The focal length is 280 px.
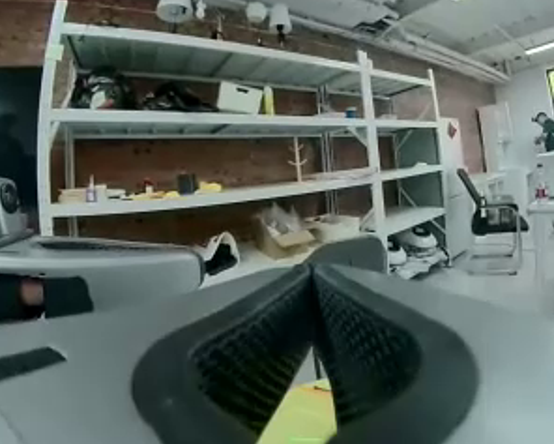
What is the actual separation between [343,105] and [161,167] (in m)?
1.73

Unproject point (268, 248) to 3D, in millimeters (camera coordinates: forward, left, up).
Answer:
(1782, 51, -160)

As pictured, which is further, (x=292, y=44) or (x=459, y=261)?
(x=459, y=261)

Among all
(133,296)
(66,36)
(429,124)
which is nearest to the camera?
(133,296)

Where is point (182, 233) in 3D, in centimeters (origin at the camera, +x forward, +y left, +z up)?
(205.1, 66.6, -9.6)

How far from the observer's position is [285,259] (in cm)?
171.5

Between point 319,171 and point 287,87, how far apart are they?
2.609ft

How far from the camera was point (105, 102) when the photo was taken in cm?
119.5

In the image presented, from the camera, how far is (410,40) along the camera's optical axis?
2477mm

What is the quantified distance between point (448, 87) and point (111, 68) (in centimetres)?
436.6

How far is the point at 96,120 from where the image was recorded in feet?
3.80

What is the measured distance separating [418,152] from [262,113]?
1.83 meters

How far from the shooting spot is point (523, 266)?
2175 mm

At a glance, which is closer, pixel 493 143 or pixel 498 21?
pixel 498 21

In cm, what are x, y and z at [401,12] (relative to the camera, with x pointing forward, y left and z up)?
(229.8, -135.2, 220.7)

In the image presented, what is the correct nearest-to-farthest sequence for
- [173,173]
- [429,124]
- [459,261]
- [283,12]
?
[283,12] < [173,173] < [429,124] < [459,261]

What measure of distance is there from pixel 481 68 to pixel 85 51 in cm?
503.0

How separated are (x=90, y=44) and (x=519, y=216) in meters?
3.30

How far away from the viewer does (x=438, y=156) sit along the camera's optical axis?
8.120 feet

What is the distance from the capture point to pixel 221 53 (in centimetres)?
143.0

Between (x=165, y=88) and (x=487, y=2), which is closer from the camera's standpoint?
(x=165, y=88)

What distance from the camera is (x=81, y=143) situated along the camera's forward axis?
1.65m

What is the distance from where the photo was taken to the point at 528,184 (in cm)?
394.6
